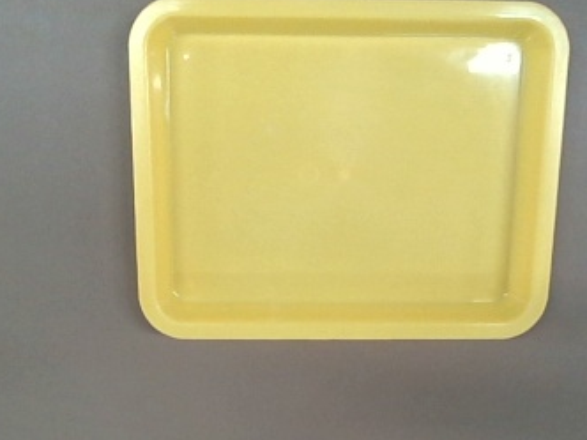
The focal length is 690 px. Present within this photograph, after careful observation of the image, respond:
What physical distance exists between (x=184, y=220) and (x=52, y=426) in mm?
218

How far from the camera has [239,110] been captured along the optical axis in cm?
55.3

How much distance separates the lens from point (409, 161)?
0.561 metres

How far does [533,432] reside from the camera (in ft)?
1.940

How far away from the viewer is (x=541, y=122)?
1.770 ft

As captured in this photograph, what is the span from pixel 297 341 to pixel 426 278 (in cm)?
12.2

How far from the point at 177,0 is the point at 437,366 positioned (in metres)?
0.362

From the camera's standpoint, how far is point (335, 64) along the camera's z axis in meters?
0.550

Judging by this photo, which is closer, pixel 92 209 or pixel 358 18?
pixel 358 18

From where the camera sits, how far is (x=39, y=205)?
0.560 meters

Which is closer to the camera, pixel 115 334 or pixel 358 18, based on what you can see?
pixel 358 18

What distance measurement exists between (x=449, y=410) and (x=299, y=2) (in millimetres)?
360

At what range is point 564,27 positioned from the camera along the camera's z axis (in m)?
0.549

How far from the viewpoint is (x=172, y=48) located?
1.784ft

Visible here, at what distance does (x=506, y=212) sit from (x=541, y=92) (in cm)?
9.9

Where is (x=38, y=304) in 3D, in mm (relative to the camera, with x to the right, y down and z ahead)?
(-215, 72, 570)

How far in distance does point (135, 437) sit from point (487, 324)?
317mm

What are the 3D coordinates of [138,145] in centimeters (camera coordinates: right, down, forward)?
(-11.9, -5.6, 53.2)

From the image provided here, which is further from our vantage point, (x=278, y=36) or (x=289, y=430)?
(x=289, y=430)

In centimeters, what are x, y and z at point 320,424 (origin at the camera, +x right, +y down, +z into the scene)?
(2.4, 18.0, 58.7)

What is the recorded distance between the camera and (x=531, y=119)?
549mm
